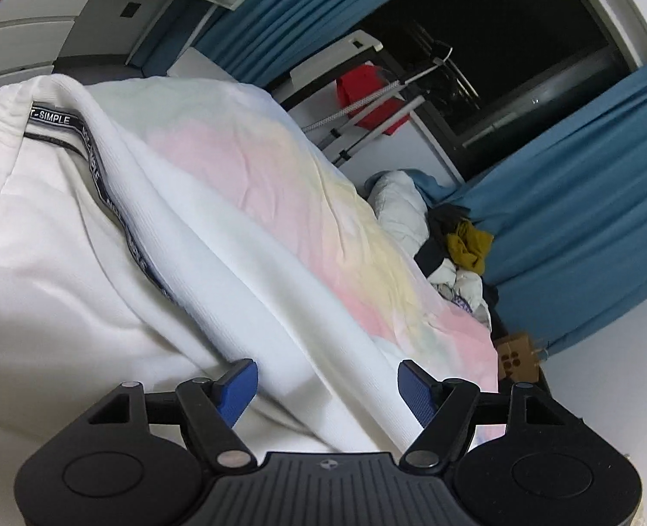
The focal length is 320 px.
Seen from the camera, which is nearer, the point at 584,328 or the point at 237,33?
the point at 237,33

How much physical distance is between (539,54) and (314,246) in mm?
1898

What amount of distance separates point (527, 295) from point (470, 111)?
116.6 cm

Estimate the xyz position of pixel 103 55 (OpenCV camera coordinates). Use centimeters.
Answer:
(-125.4, -121.5, 122.2)

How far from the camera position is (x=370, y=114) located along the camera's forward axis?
4.353 ft

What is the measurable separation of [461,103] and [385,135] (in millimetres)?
499

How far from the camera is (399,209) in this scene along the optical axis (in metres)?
1.205

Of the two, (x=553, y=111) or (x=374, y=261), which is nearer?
(x=374, y=261)

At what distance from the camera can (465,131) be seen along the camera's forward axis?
5.165ft

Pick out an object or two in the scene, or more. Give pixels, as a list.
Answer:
- garment [111, 268]

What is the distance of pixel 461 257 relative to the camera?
50.18 inches

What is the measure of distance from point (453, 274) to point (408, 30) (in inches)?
51.44

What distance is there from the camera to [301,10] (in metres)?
1.221

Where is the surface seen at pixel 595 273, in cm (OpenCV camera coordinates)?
(176.1, 3.2, 154.3)

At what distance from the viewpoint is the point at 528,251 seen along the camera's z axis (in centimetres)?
159.9

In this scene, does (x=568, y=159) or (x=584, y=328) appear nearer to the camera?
(x=568, y=159)

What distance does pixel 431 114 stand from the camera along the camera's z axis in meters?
1.491

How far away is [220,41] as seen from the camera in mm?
1344
